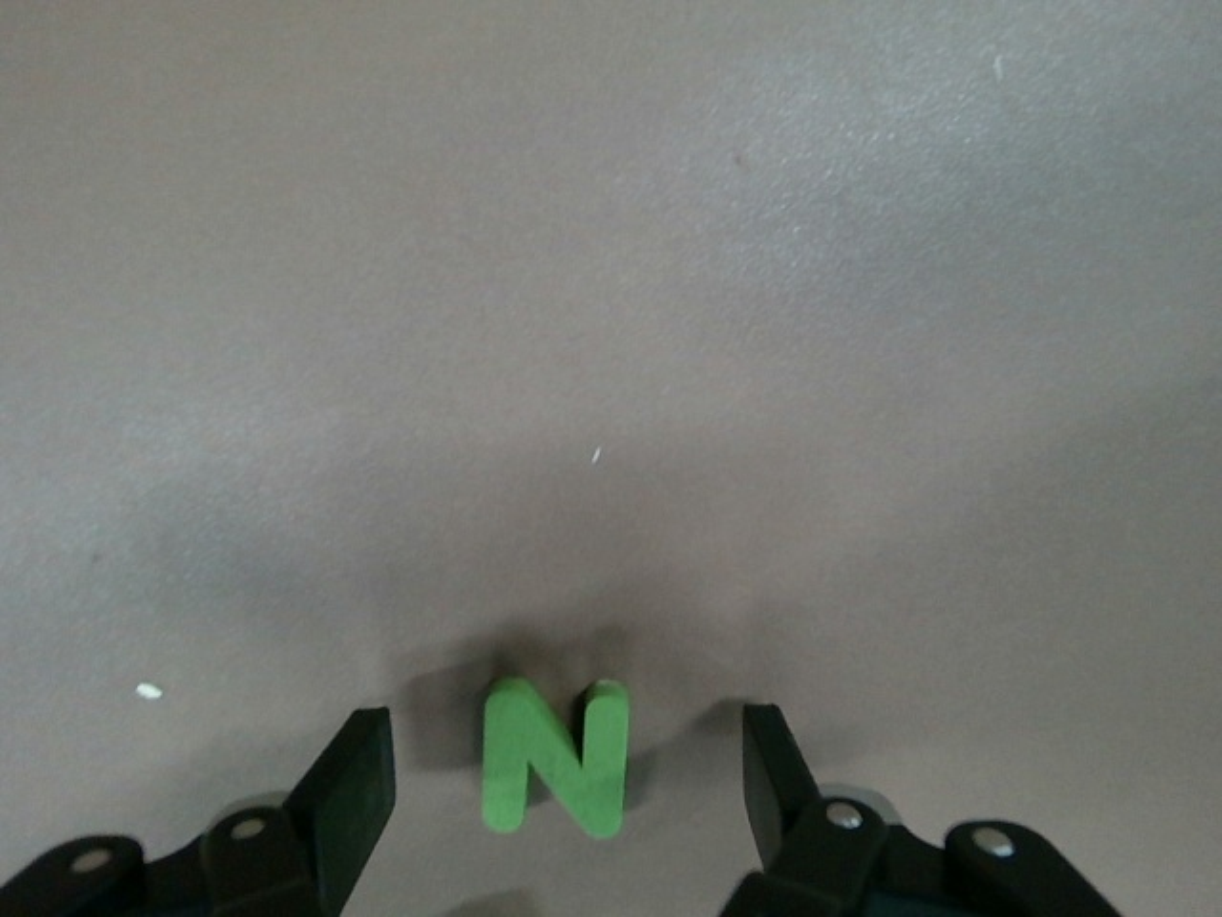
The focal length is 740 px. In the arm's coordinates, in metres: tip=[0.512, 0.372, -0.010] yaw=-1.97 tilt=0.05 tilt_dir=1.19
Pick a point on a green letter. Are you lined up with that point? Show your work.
Green letter: pixel (524, 734)
Spot straight below the gripper: (566, 730)
Gap right in the picture ≈ -0.007 m
Gap up in the picture ≈ 0.006 m
Picture right, in the arm's axes = (cos(yaw), sin(yaw)) = (cos(-1.97), sin(-1.97)) = (-0.389, -0.921)
Picture up, in the arm's axes = (-sin(yaw), cos(yaw)) = (0.921, -0.389)
Move = gap right · picture right + gap up · picture up = -0.007 · (-0.389, -0.921) + 0.006 · (0.921, -0.389) = (0.008, 0.004) m
Goal = tip + move = (0.512, 0.372) + (0.008, 0.004) = (0.520, 0.376) m
Length of the move = √(0.008² + 0.004²) = 0.009 m
Lined up (within 0.02 m)? 0.009 < 0.02, so yes
